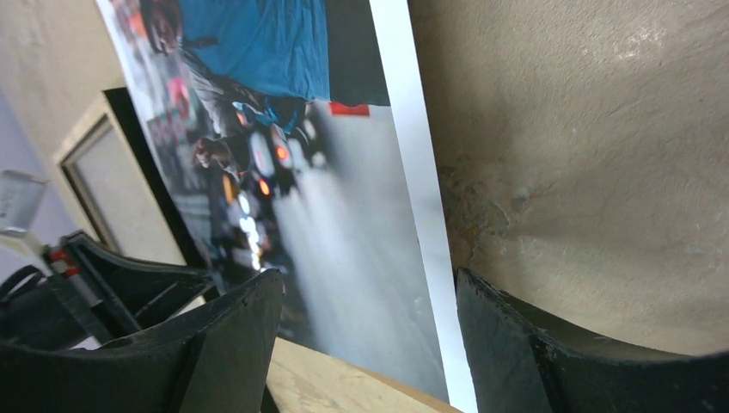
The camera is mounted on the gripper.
How much distance separates the camera from the spot at [300, 284]?
Roughly 25.4 centimeters from the viewpoint.

From where this photo was taken, how far away is the spot at [59, 57]?
Maybe 41.7 centimeters.

how far behind the spot at [613, 230], depth-wise, is the spot at [337, 88]?
About 3.8 centimeters further away.

How do the spot at [330, 215] and the spot at [26, 282] compare, which is closer to the camera?
The spot at [330, 215].

Range to the spot at [312, 255]?
Depth: 23.2 centimeters.

How far from the spot at [26, 282] is the spot at [312, 255]?
approx 22.5 centimeters

